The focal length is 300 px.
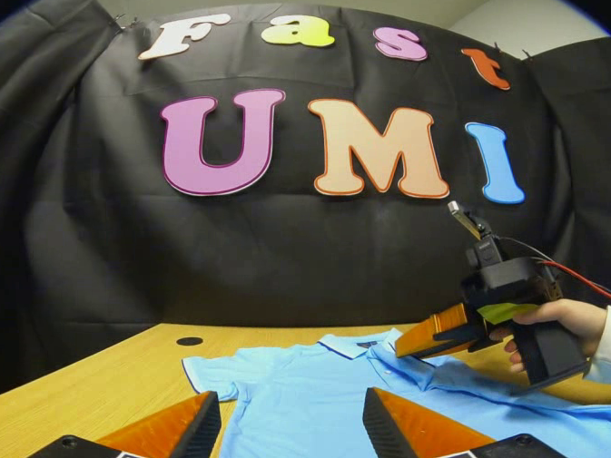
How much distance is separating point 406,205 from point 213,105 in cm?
57.5

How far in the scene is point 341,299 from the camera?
0.66m

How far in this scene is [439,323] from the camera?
0.27 m

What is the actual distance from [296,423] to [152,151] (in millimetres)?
769

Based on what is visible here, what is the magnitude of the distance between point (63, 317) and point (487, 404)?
103.3cm

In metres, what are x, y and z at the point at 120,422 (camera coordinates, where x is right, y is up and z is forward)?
(-0.180, -0.202, 0.176)

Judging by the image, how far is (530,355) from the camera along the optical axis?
158 mm

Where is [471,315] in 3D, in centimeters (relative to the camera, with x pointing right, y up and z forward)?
(16.4, -8.9, 24.0)

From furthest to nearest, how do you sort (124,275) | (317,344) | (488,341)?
(124,275), (317,344), (488,341)

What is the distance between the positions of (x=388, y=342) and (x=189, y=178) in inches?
23.74

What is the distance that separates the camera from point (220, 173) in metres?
0.67

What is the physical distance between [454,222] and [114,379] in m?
0.80

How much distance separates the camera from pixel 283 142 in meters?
0.69

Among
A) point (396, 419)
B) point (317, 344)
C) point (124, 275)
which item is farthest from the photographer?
point (124, 275)

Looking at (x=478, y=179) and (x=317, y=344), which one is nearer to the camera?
(x=317, y=344)

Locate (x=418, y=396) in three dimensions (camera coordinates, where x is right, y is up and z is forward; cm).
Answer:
(12.6, -19.9, 24.6)

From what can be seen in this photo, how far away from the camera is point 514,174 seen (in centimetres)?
71.6

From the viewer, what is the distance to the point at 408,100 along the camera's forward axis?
0.73 metres

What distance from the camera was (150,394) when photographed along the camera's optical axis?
246mm

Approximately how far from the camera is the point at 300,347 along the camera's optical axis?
452mm

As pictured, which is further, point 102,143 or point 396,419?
point 102,143

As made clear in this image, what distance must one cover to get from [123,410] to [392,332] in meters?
0.44

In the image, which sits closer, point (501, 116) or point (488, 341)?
point (488, 341)
